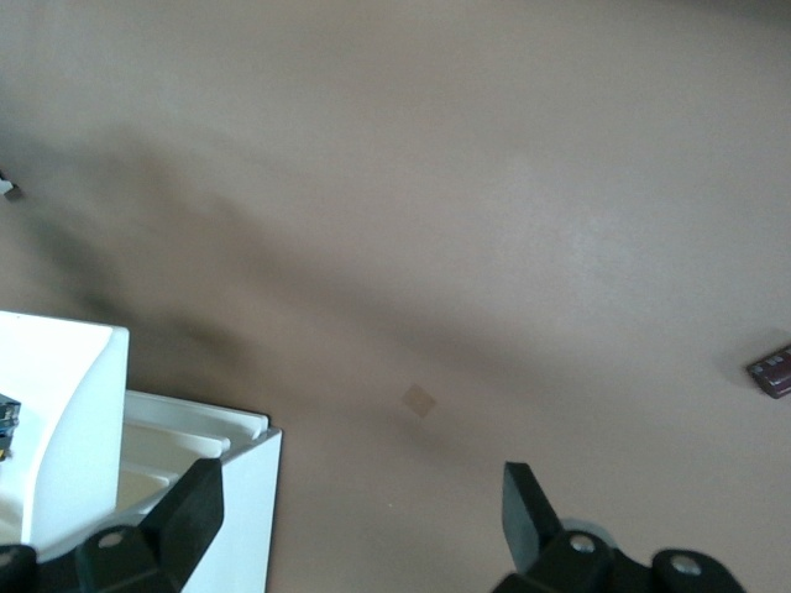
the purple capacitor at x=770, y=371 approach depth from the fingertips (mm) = 216
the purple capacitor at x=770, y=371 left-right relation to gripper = right
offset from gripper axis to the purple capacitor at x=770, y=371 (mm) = 314 to the right; 25 down
